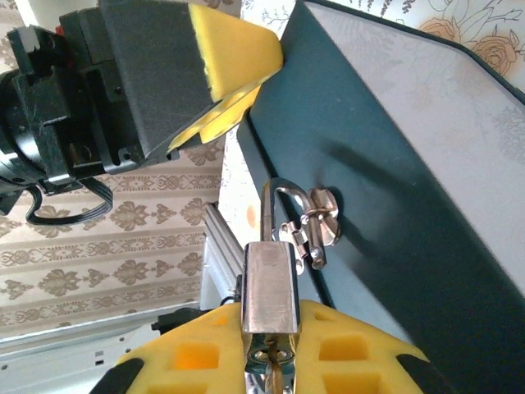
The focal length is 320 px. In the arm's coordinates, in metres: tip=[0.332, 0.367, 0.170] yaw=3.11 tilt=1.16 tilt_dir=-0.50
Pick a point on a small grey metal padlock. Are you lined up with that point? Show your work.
Small grey metal padlock: pixel (269, 283)
Spot straight below the gripper: (346, 302)
Error right in the image ≈ 0.012 m (measured in the arm's xy plane; from this camera angle, the point appears left of the landing spot)
Error up in the image ≈ 0.014 m
Image right, in the arm's axes = (cos(yaw), sin(yaw)) = (cos(3.11), sin(3.11)) = (-1.000, 0.032)
Image up, in the arm's axes = (-sin(yaw), cos(yaw)) = (-0.032, -1.000)
Move = error right × image right + error up × image up = 0.012 × (-1.000, 0.032) + 0.014 × (-0.032, -1.000) = (-0.012, -0.014) m
Target = tip + move = (0.332, 0.367) + (-0.012, -0.014) = (0.320, 0.353) m
Length of the move = √((-0.012)² + (-0.014)²) = 0.018 m
Lined up (within 0.02 m)? 0.018 < 0.02, so yes
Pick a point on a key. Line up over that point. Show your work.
Key: pixel (273, 379)
Spot straight below the gripper: (346, 302)
Error right in the image ≈ 0.016 m (measured in the arm's xy plane; from this camera angle, the point appears left of the landing spot)
Error up in the image ≈ -0.007 m
Image right, in the arm's axes = (cos(yaw), sin(yaw)) = (cos(3.11), sin(3.11)) = (-1.000, 0.032)
Image up, in the arm's axes = (-sin(yaw), cos(yaw)) = (-0.032, -1.000)
Move = error right × image right + error up × image up = 0.016 × (-1.000, 0.032) + (-0.007) × (-0.032, -1.000) = (-0.016, 0.008) m
Target = tip + move = (0.332, 0.367) + (-0.016, 0.008) = (0.316, 0.375) m
Length of the move = √((-0.016)² + 0.008²) = 0.018 m
Lined up to begin with (within 0.02 m)? 0.018 < 0.02, so yes
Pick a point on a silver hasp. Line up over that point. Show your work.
Silver hasp: pixel (329, 230)
Spot straight below the gripper: (346, 302)
Error right in the image ≈ -0.004 m
Error up in the image ≈ 0.024 m
Image right, in the arm's axes = (cos(yaw), sin(yaw)) = (cos(3.11), sin(3.11)) = (-1.000, 0.032)
Image up, in the arm's axes = (-sin(yaw), cos(yaw)) = (-0.032, -1.000)
Move = error right × image right + error up × image up = -0.004 × (-1.000, 0.032) + 0.024 × (-0.032, -1.000) = (0.003, -0.024) m
Target = tip + move = (0.332, 0.367) + (0.003, -0.024) = (0.335, 0.343) m
Length of the move = √(0.003² + (-0.024)²) = 0.024 m
Lined up to begin with (within 0.02 m)? 0.024 ≥ 0.02, so no
